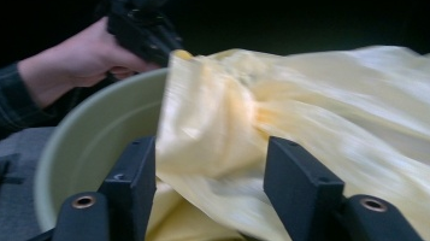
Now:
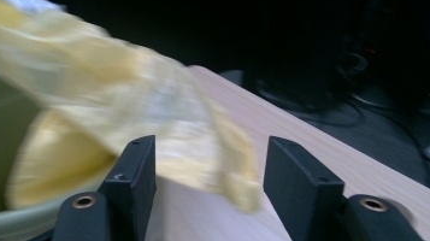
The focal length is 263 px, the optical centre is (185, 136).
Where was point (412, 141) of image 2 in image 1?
out of view
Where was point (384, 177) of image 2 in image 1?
out of view
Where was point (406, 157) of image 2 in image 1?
out of view
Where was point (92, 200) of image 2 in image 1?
on the gripper
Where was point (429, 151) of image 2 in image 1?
out of view
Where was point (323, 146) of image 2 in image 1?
out of view
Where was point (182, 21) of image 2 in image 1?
[298, 18]
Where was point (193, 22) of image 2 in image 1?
[310, 20]
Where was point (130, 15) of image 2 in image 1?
[244, 6]
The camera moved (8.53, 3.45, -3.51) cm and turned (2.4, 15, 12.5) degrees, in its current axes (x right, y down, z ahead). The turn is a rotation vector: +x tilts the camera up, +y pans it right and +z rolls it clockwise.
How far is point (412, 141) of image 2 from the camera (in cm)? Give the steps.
Same point in image 1: out of view, so can't triangulate
Estimated depth ≈ 148.9 cm
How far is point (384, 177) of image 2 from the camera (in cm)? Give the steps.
Same point in image 1: out of view, so can't triangulate
Estimated depth ≈ 39.2 cm
